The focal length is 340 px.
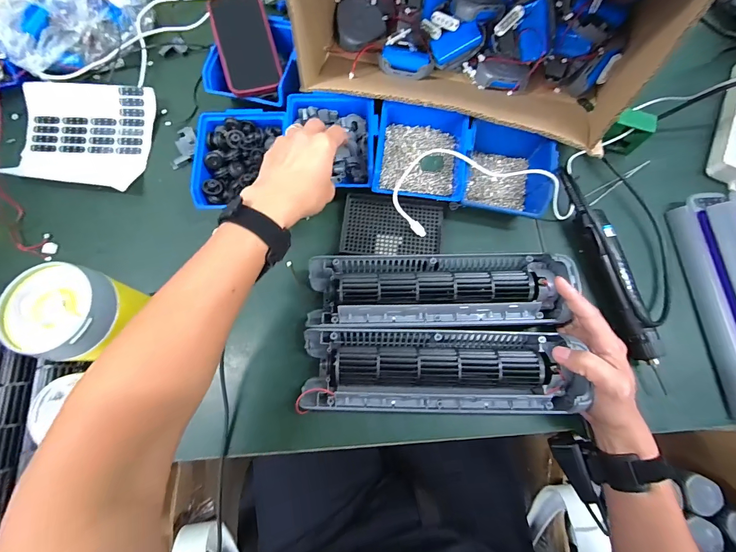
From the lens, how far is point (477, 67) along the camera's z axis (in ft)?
1.645

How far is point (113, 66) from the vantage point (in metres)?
0.563

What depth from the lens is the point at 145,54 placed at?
55.3cm

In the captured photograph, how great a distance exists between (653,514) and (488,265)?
0.303m

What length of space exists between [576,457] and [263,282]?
431 mm

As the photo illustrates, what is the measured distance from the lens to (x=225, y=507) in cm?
69.1

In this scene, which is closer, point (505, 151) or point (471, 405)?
point (471, 405)

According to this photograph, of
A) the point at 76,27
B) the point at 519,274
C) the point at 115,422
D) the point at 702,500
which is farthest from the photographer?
the point at 702,500

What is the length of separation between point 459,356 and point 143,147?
1.791 ft

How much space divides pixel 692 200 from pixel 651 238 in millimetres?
81

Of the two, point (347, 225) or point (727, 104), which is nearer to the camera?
point (347, 225)

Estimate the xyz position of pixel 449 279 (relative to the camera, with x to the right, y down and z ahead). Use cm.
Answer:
(9.6, 0.5, 40.5)

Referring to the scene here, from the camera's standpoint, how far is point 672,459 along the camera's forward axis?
97.8 cm

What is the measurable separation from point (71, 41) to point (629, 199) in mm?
864

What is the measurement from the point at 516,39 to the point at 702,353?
495mm

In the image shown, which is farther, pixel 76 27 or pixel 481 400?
pixel 76 27

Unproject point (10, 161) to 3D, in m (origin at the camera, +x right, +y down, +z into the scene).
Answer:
(-0.539, -0.173, 0.519)

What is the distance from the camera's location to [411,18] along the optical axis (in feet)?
1.676

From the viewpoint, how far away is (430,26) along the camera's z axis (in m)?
0.488

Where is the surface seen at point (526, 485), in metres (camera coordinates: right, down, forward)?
(0.316, 0.420, 0.688)

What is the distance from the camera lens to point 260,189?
32.4 cm

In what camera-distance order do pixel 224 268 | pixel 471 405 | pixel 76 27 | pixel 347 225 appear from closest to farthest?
pixel 224 268
pixel 471 405
pixel 347 225
pixel 76 27

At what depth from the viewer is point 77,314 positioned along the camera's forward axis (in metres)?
0.326
